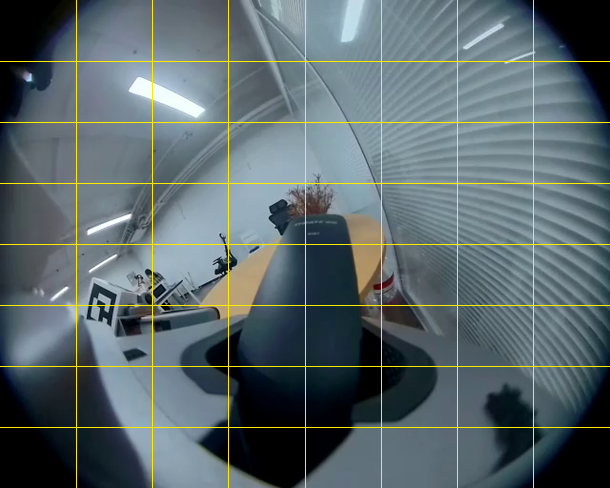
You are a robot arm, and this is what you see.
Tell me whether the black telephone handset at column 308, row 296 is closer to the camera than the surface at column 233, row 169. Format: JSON {"value": true}
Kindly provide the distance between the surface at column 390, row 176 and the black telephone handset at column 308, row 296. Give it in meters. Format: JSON {"value_m": 0.63}
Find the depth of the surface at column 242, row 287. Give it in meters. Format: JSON {"value_m": 0.60}
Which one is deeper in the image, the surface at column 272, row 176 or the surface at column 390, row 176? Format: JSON {"value": "surface at column 272, row 176"}
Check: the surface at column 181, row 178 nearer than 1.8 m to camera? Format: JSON {"value": false}
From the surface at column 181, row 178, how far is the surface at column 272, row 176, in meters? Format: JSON {"value_m": 2.21}
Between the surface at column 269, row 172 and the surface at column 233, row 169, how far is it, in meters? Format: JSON {"value_m": 0.84}
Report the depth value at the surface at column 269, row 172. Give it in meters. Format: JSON {"value_m": 2.78}
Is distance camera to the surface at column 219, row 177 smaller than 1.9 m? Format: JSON {"value": false}
